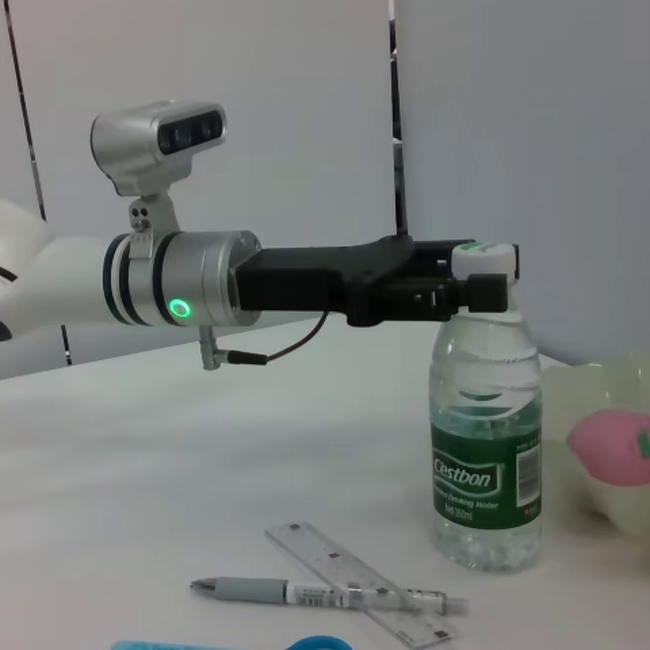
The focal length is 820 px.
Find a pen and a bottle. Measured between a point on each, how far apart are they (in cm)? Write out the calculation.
Pen: at (249, 589), depth ~ 44.7 cm
Bottle: at (484, 379), depth ~ 42.7 cm
Offset across the image ~ 16.8 cm
Depth offset = 44.7 - 42.7 = 2.0 cm
Straight-line distance = sqrt(offset across the image**2 + depth offset**2) = sqrt(16.8**2 + 2.0**2) = 16.9 cm
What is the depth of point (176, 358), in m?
0.885
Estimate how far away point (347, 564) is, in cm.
46.9
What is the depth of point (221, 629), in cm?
43.0
